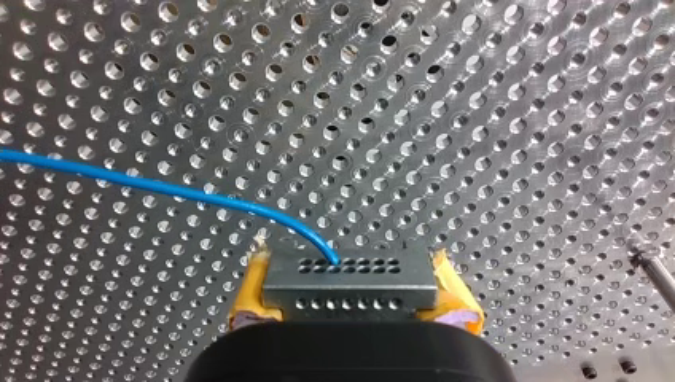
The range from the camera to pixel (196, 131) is 0.268 m.
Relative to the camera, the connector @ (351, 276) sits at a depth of 0.116 m.
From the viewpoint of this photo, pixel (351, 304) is 0.114 m away.
